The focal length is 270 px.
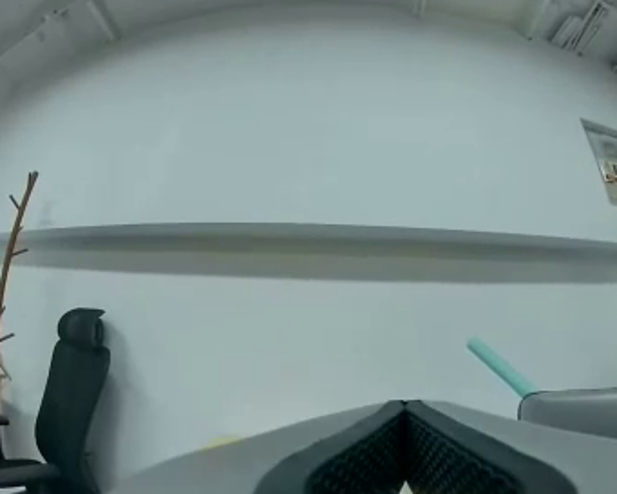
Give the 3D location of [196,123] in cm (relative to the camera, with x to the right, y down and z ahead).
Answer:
(-52.7, -55.1, 123.8)

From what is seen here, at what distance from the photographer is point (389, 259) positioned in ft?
3.372

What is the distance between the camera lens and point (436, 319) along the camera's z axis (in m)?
0.917

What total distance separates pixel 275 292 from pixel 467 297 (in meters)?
0.750

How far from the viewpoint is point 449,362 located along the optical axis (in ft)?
2.801

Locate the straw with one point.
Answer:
(502,364)

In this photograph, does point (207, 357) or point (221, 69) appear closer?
point (207, 357)

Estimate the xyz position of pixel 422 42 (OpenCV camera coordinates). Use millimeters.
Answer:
(553, -1177, 1266)

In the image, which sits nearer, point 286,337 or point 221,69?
point 286,337

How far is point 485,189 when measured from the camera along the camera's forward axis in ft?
2.935

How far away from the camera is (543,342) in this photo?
2.581 feet

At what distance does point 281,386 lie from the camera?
94.9 cm

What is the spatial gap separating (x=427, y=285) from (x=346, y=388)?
496 millimetres

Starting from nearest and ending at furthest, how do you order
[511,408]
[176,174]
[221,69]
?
[511,408] → [176,174] → [221,69]

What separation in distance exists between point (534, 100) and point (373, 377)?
159.2 cm

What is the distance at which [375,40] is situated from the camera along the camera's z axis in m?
1.305

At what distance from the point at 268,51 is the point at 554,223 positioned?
1.637m

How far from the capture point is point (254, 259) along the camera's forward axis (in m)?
1.129
